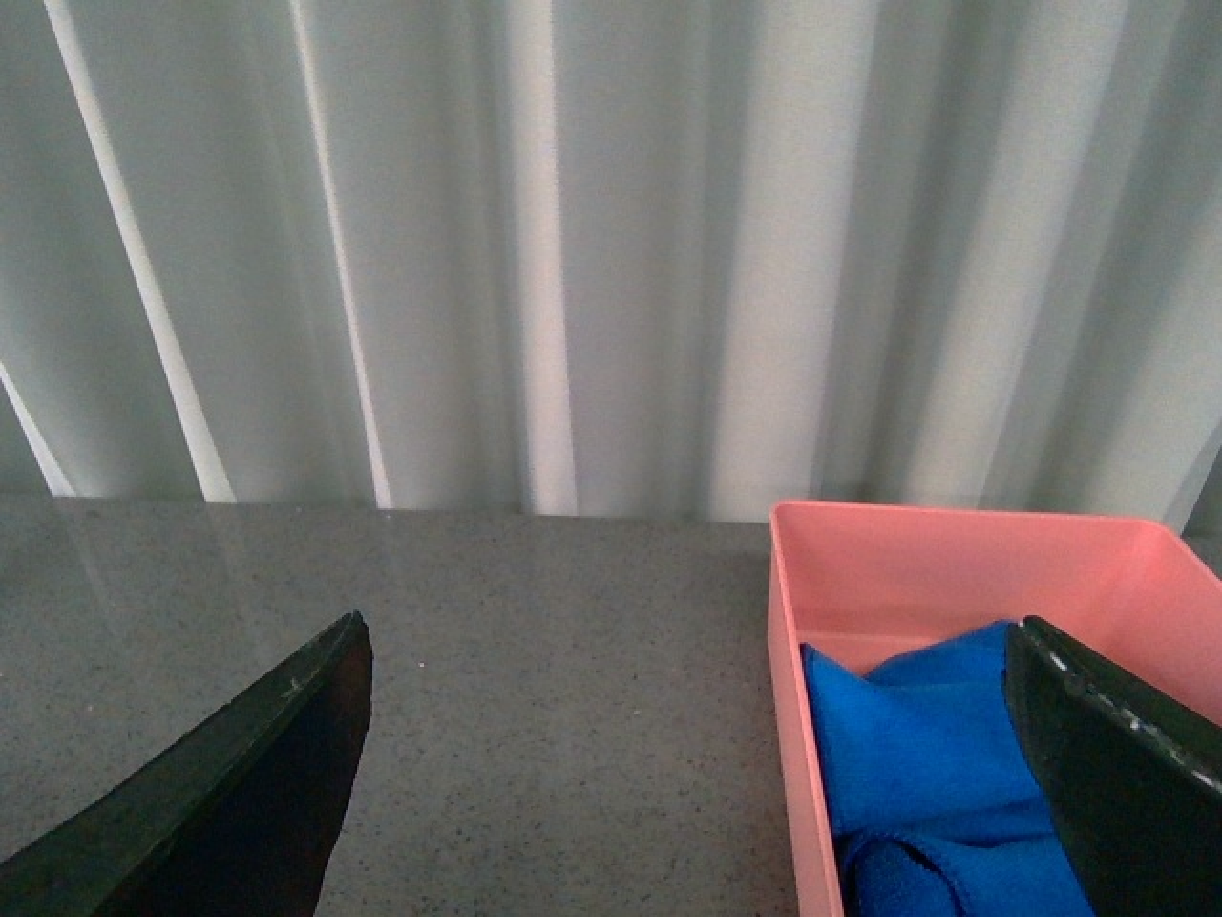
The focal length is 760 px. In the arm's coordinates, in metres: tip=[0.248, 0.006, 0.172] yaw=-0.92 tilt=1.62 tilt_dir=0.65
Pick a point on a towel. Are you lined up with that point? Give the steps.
Towel: at (940, 812)
Where the gripper would land, going straight down: below the picture
Offset right in the picture ≈ 0.140 m
Offset up in the picture ≈ 0.161 m
Picture right, in the arm's axes = (cos(yaw), sin(yaw)) = (cos(-0.92), sin(-0.92)) = (0.606, -0.796)
Picture up, in the arm's axes = (-sin(yaw), cos(yaw)) = (0.796, 0.606)
Move = offset right · picture right + offset up · picture up = 0.140 · (0.606, -0.796) + 0.161 · (0.796, 0.606) = (0.213, -0.014) m
Target = tip + move = (0.248, 0.006) + (0.213, -0.014) = (0.461, -0.008) m
Distance to move = √(0.213² + (-0.014)²) = 0.213 m
Lined up (within 0.02 m)? 0.213 ≥ 0.02, so no
